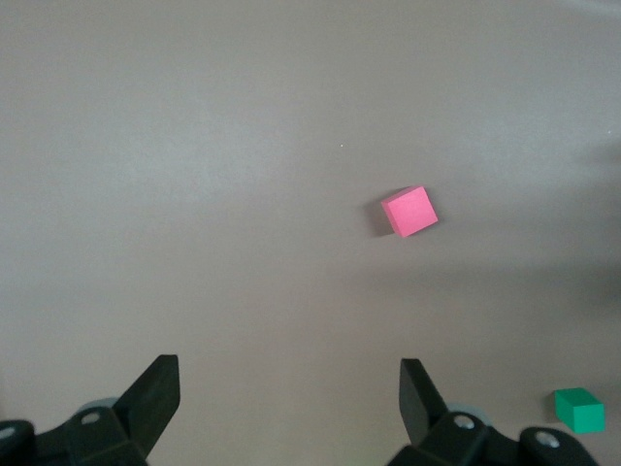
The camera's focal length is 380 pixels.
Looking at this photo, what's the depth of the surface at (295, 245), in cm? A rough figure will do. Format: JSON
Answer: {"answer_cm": 64}
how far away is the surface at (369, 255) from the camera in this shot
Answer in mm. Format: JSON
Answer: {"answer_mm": 639}
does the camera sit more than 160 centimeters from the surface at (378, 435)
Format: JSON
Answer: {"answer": false}
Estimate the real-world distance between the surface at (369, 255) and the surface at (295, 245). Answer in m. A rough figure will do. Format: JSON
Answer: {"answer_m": 0.13}
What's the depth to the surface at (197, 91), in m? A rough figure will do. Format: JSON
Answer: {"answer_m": 0.61}
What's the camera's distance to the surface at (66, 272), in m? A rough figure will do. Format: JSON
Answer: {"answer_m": 0.65}
